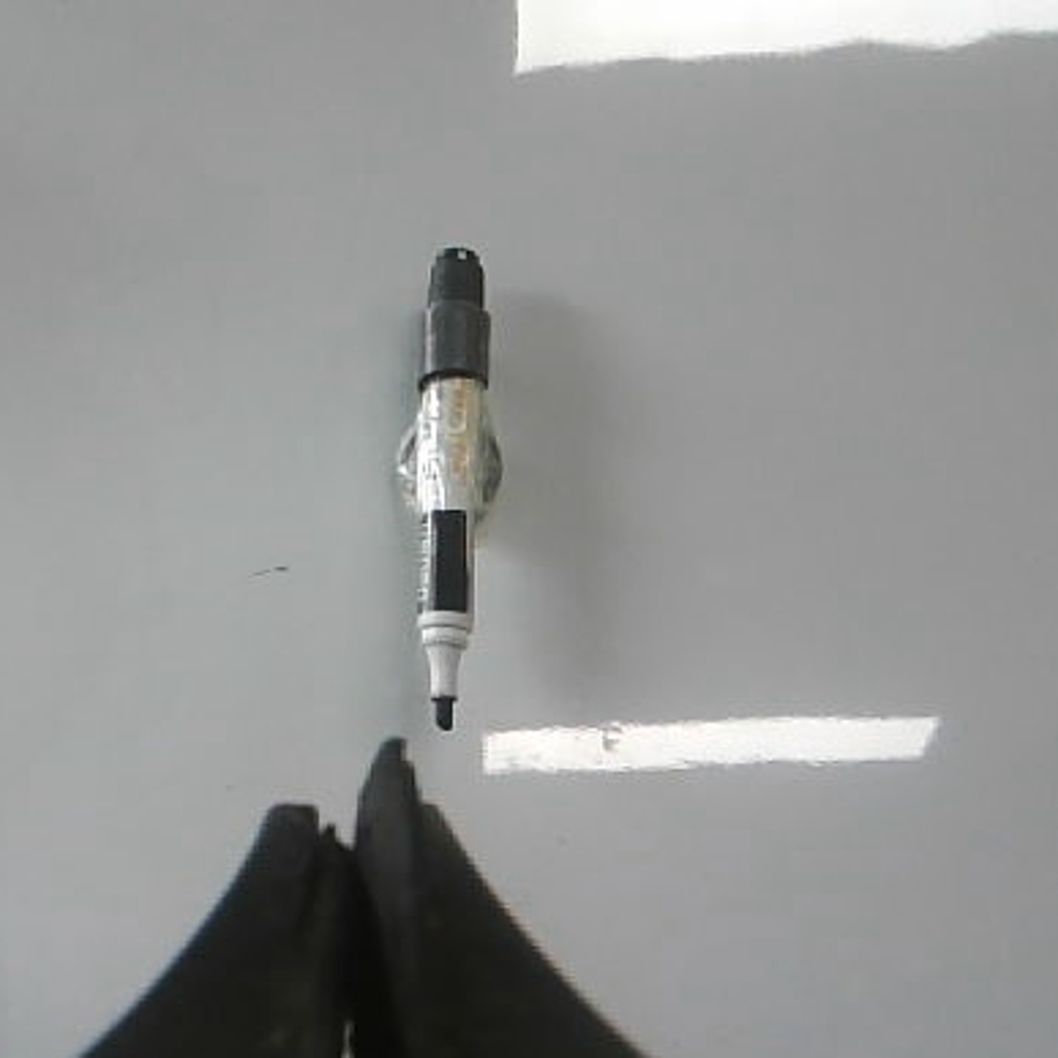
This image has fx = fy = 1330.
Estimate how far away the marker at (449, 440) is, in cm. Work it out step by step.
True span ≈ 13.7 cm
Edges: (449, 249), (449, 729)
Span in pixels = 729 − 249 = 480 px
Depth = focal length × true span / span in pixels = 1330 × 13.7 / 480 = 38.0 cm
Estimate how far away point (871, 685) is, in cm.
36.9
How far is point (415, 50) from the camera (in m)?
0.416
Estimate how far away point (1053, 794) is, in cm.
36.1
